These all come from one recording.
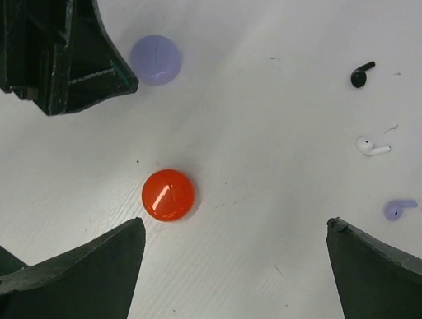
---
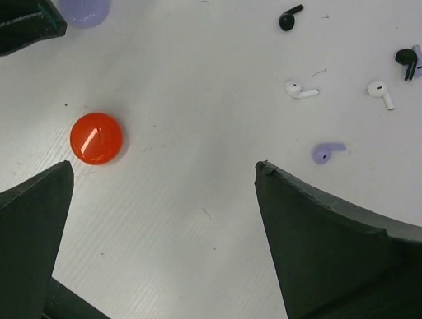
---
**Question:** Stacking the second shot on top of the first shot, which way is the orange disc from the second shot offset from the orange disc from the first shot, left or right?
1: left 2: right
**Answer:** 1

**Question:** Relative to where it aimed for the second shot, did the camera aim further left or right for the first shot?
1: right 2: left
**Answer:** 2

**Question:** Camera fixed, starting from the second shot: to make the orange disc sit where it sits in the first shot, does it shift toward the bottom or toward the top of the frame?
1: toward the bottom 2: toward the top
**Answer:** 1

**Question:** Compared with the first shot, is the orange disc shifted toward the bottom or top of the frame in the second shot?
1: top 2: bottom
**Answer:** 1

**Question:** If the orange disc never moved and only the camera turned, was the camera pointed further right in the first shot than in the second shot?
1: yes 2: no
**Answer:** 2

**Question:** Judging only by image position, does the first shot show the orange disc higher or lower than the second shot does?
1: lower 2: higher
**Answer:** 1

